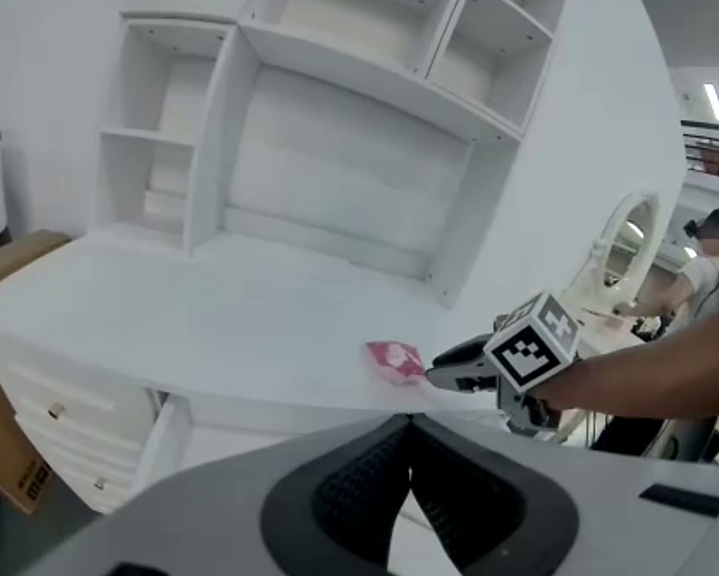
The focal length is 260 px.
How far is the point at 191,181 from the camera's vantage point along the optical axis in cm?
49.8

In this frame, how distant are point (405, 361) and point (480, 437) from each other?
0.328 meters

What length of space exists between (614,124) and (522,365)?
1.376m

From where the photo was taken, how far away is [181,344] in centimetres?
33.9

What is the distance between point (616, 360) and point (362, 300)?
20.45 inches

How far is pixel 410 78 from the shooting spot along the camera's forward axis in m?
0.453

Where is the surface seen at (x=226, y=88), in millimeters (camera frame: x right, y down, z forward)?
(-305, -427, 469)

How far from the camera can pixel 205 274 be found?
52.4cm

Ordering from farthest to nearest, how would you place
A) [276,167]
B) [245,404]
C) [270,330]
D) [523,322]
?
[276,167] > [270,330] > [245,404] > [523,322]

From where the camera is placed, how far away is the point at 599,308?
1054mm

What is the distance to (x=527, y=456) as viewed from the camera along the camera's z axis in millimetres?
57

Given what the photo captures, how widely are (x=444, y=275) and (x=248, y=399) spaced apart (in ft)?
2.193

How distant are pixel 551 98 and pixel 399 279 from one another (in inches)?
35.30

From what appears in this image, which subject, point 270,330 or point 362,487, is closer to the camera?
point 362,487

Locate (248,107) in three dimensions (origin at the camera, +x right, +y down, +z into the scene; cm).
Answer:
(-33.0, -50.6, 64.3)

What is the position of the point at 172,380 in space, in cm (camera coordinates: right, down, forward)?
(-23.0, 11.1, 28.3)

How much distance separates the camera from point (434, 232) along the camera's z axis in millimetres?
863

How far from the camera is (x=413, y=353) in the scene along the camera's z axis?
44.0cm

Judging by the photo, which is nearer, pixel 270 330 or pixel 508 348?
pixel 508 348

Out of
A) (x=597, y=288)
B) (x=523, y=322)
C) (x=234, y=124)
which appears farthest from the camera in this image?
(x=597, y=288)

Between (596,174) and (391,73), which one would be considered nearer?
(391,73)

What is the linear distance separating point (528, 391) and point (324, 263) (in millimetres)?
623

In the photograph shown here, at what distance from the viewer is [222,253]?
0.632 meters
